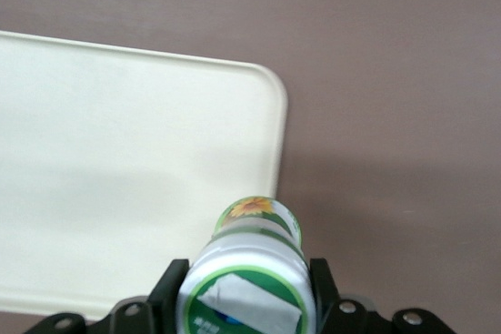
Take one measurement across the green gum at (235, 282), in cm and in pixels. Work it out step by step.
Actual span ≈ 4.7 cm
Endpoints: (183, 282), (310, 282)
Apparent span = 310 - 183 = 127 px
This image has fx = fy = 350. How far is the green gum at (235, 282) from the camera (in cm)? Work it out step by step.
Depth = focal length × actual span / apparent span = 350 × 4.7 / 127 = 13.0 cm
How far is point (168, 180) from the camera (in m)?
0.334
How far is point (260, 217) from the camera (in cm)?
17.1
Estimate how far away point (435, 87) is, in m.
0.326
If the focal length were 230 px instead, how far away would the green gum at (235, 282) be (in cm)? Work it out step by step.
Depth = focal length × actual span / apparent span = 230 × 4.7 / 127 = 8.5 cm
